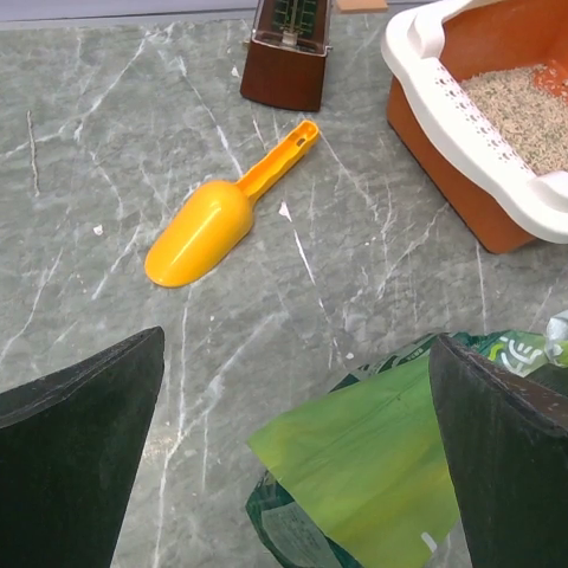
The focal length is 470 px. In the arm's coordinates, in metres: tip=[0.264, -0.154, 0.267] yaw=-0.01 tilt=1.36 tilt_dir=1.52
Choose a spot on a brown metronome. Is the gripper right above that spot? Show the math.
Brown metronome: pixel (285, 68)
Where the gripper would land: (238, 450)
Gap right in the image ~ 0.009 m
Gap up in the image ~ 0.373 m
Image right, in the arm's axes = (cos(yaw), sin(yaw)) = (cos(-0.01), sin(-0.01)) = (1.000, -0.010)
Image up, in the arm's axes = (-sin(yaw), cos(yaw)) = (0.010, 1.000)
Move = gap right * image right + gap up * image up = 0.009 * (1.000, -0.010) + 0.373 * (0.010, 1.000) = (0.013, 0.373) m
Goal = tip + move = (0.264, -0.154) + (0.013, 0.373) = (0.277, 0.219) m
Distance to move = sqrt(0.013**2 + 0.373**2) = 0.373 m
Lined up (within 0.02 m)? 0.373 >= 0.02, so no
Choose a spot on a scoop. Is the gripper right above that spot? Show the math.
Scoop: pixel (214, 219)
Where the gripper would land: (238, 450)
Gap right in the image ~ -0.042 m
Gap up in the image ~ 0.190 m
Image right, in the arm's axes = (cos(yaw), sin(yaw)) = (cos(-0.01), sin(-0.01)) = (1.000, -0.010)
Image up, in the arm's axes = (-sin(yaw), cos(yaw)) = (0.010, 1.000)
Move = gap right * image right + gap up * image up = -0.042 * (1.000, -0.010) + 0.190 * (0.010, 1.000) = (-0.040, 0.190) m
Goal = tip + move = (0.264, -0.154) + (-0.040, 0.190) = (0.224, 0.036) m
Distance to move = sqrt((-0.040)**2 + 0.190**2) = 0.194 m
Lined up (within 0.02 m)? 0.194 >= 0.02, so no
